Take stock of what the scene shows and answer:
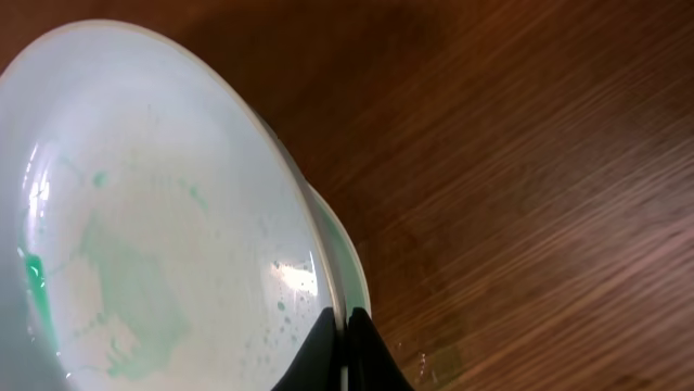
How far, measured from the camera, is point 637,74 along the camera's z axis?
15.6 centimetres

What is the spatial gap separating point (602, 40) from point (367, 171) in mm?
120

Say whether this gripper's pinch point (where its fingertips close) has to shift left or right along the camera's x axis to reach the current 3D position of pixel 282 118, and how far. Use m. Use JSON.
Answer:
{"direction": "left", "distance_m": 0.030}

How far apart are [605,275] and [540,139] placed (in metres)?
0.073

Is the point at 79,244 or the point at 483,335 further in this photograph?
the point at 483,335

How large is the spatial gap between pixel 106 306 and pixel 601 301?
0.740 feet

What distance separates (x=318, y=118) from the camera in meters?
0.171

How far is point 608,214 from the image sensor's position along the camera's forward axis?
0.164 meters

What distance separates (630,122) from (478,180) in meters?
0.072

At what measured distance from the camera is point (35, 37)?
0.592 feet

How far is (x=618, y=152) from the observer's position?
0.526 feet

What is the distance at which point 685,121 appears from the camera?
0.511ft

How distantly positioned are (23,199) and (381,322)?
17.3 cm

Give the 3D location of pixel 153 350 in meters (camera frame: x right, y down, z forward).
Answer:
(-0.076, 0.062, 0.140)

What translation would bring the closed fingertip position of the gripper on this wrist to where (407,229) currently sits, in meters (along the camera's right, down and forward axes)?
(0.031, -0.017, 0.079)

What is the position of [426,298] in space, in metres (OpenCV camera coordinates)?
(0.042, 0.052, 0.177)

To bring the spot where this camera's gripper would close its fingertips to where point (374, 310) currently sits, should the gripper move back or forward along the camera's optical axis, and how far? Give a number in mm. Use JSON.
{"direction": "forward", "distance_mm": 86}

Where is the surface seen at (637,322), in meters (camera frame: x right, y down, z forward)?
(0.142, 0.062, 0.168)

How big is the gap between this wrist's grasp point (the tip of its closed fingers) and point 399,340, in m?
0.100

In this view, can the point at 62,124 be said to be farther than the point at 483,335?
No

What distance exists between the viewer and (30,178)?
0.486ft

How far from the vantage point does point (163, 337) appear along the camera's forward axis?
13.7 centimetres

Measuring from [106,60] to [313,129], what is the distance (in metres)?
0.087

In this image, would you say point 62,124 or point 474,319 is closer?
point 62,124

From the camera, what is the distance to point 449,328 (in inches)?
7.00
